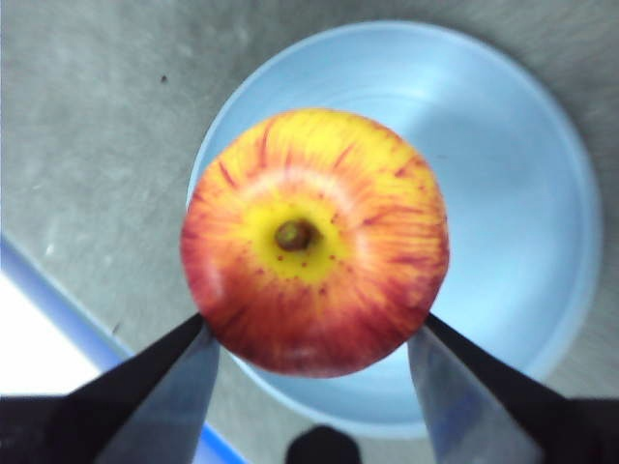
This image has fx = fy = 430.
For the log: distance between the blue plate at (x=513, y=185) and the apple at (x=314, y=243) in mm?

148

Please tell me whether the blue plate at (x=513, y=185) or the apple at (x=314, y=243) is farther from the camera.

blue plate

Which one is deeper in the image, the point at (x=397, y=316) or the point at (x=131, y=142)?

point at (x=131, y=142)

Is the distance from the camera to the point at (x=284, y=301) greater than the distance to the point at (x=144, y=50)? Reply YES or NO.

NO

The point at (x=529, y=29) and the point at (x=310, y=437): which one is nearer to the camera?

point at (x=529, y=29)

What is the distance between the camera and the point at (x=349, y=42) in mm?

211

